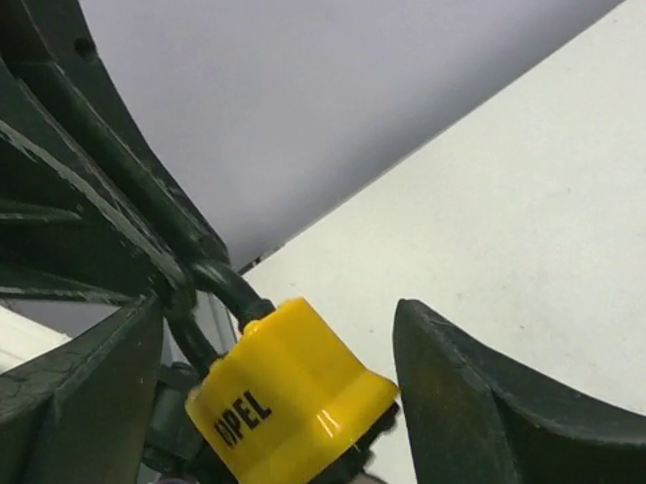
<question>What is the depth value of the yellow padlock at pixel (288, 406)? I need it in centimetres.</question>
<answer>14.4</answer>
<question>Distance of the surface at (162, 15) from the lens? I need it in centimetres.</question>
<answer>60.3</answer>
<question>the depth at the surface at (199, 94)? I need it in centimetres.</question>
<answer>66.6</answer>
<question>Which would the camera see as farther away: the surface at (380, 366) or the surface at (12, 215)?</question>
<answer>surface at (380, 366)</answer>
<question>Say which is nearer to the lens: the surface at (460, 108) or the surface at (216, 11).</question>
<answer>surface at (216, 11)</answer>
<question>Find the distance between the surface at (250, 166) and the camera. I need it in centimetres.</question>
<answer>74.1</answer>
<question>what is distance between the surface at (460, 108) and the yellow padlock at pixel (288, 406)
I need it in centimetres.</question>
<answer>71.5</answer>
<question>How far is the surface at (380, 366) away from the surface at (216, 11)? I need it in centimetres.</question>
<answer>41.1</answer>
